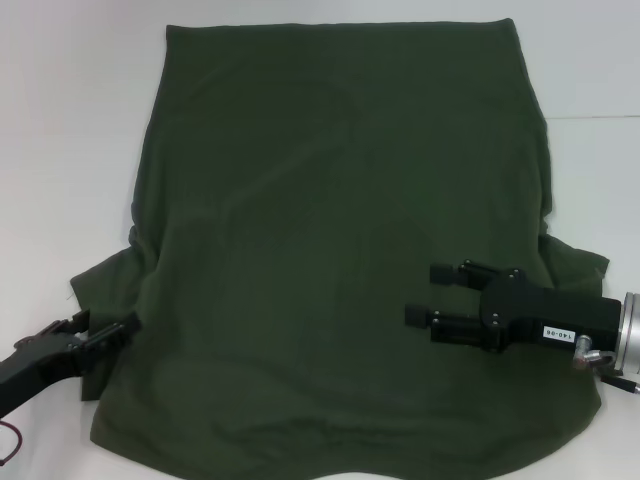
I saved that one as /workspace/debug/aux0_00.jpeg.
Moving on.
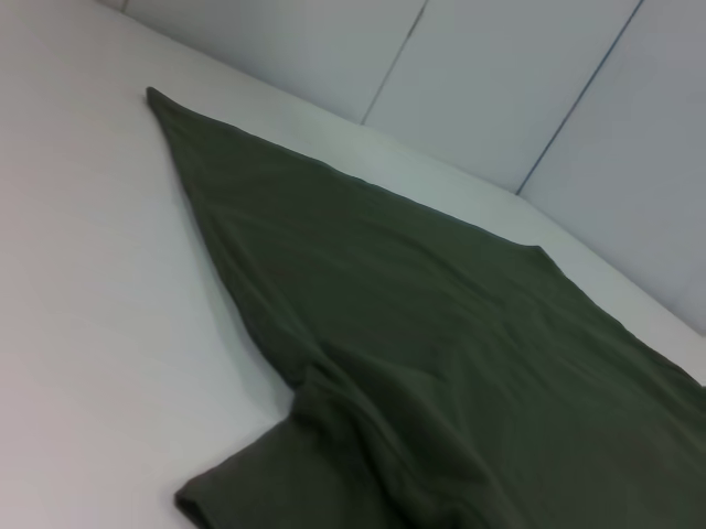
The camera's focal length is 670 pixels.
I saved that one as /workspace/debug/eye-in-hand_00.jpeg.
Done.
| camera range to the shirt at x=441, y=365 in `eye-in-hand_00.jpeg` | 15.6 in |
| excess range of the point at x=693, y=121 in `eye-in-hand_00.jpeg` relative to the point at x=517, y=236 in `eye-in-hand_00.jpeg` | 5.9 in |
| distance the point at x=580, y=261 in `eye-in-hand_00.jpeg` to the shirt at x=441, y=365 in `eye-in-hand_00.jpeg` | 26.6 in |
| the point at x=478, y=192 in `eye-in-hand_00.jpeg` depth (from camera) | 43.0 in |
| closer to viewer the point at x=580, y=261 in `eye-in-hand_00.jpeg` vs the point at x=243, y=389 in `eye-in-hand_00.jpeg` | the point at x=243, y=389 in `eye-in-hand_00.jpeg` |
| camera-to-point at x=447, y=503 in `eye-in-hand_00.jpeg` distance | 10.0 in |
